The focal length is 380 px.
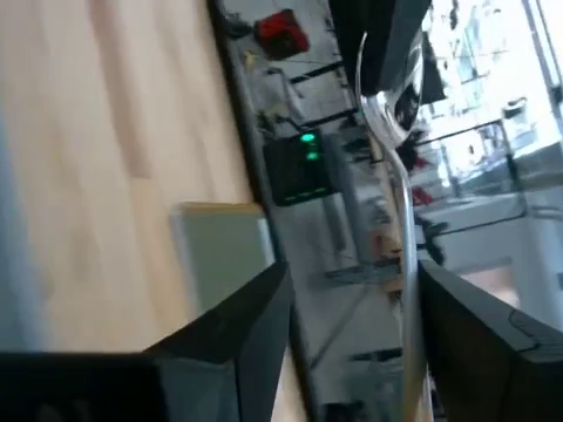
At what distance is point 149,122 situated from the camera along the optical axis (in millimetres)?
352

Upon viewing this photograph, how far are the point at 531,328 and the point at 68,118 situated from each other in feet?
0.969

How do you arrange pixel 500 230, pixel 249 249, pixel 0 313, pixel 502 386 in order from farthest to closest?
1. pixel 500 230
2. pixel 249 249
3. pixel 0 313
4. pixel 502 386

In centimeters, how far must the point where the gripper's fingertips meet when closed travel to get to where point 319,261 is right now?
347.8

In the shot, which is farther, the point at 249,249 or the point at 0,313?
the point at 249,249

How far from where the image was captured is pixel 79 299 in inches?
9.66

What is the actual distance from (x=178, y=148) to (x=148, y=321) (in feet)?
0.568

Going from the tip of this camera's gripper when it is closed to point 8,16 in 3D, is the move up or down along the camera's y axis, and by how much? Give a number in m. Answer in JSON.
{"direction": "up", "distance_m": 0.140}

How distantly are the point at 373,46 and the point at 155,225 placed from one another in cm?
25.3

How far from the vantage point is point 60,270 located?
0.238 meters

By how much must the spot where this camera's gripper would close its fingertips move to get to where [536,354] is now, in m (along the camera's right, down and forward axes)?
(0.019, 0.003, -0.054)

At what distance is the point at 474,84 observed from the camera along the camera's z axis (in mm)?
3744

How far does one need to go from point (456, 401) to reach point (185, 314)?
0.289m

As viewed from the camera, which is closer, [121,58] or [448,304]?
[448,304]

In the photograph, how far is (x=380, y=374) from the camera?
151.56 inches

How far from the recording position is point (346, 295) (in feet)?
12.446

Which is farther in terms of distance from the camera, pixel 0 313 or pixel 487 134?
pixel 487 134

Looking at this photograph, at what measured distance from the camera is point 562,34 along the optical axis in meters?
3.351

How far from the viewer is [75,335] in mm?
237

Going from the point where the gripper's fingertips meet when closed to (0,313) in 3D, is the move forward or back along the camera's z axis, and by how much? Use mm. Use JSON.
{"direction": "forward", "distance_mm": 88}

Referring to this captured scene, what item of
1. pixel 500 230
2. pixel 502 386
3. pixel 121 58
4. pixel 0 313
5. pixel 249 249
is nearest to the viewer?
pixel 502 386

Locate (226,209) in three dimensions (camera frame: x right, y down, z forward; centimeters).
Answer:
(-5.9, -0.2, 42.2)

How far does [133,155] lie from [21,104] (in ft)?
0.294

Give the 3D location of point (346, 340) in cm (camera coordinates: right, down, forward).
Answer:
(63.2, 124.6, 355.1)

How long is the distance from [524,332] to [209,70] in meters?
0.488

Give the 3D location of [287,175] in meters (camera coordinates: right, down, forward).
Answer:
(0.065, -0.307, 3.243)

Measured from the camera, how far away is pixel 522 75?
361.9 centimetres
